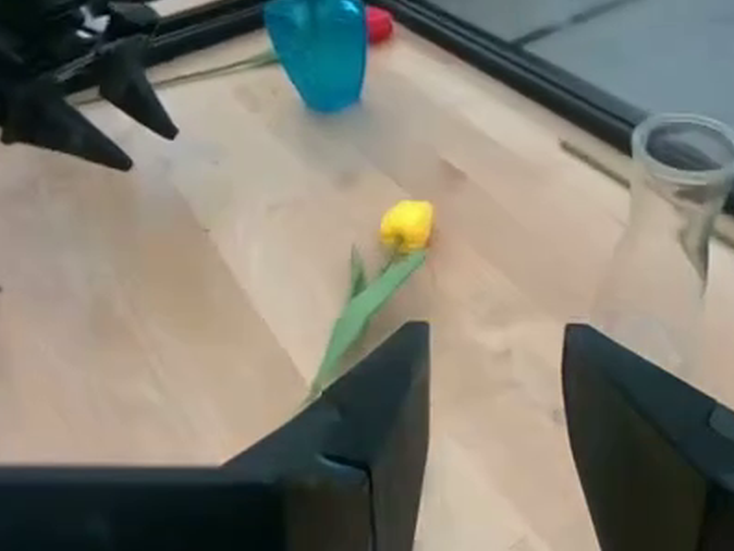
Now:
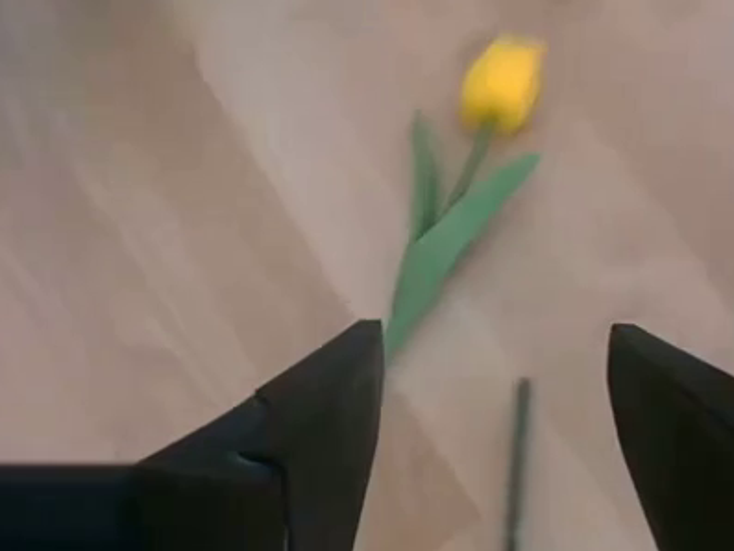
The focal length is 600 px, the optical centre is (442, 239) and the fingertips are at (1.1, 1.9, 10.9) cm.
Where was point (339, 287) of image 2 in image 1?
[288, 346]
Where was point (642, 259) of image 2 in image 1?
[508, 317]
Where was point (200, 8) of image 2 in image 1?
[214, 207]
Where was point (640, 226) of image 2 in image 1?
[506, 298]
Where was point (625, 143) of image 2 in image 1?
[494, 252]
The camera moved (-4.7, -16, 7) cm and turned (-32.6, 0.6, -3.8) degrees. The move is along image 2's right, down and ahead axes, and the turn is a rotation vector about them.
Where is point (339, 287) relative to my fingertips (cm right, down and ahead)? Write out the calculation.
Same point in image 1: (288, 346)
Lens distortion: small
Without the rotation = (288, 346) rotated by (32.6, -0.6, 3.8) degrees = (275, -21)
Shift in y = -21 - 287 = -308 px
Pixels from centre = -21 - 239 = -260 px
Depth = (focal length * move down - pixels from centre * move ahead) / shift = (600 * (-16) - (-260) * 7) / (-308) = (-9600 - (-1820)) / (-308) = -7780 / (-308) = 25.3 cm
Right of the camera = (x - centre x) * depth / focal length = (339 - 442) * 25.3 / 600 = -4.3 cm
Down from the camera = (y - centre y) * depth / focal length = (287 - 239) * 25.3 / 600 = 2.0 cm
From the fingertips = (right, down, depth) - fingertips = (-4.3, 2.0, 25.3) - (1.1, 1.9, 10.9) = (-5.4, 0.1, 14.4) cm
Would the fingertips close on that exact spot? no
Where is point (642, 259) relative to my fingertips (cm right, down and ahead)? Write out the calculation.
Same point in image 1: (508, 317)
Lens distortion: small
Without the rotation = (508, 317) rotated by (32.6, -0.6, 3.8) degrees = (514, -38)
Shift in y = -38 - 259 = -297 px
Pixels from centre = -38 - 239 = -277 px
Depth = (focal length * move down - pixels from centre * move ahead) / shift = (600 * (-16) - (-277) * 7) / (-297) = (-9600 - (-1939)) / (-297) = -7661 / (-297) = 25.8 cm
Right of the camera = (x - centre x) * depth / focal length = (642 - 442) * 25.8 / 600 = 8.6 cm
Down from the camera = (y - centre y) * depth / focal length = (259 - 239) * 25.8 / 600 = 0.9 cm
From the fingertips = (right, down, depth) - fingertips = (8.6, 0.9, 25.8) - (1.1, 1.9, 10.9) = (7.5, -1.0, 14.9) cm
Would the fingertips close on that exact spot? no
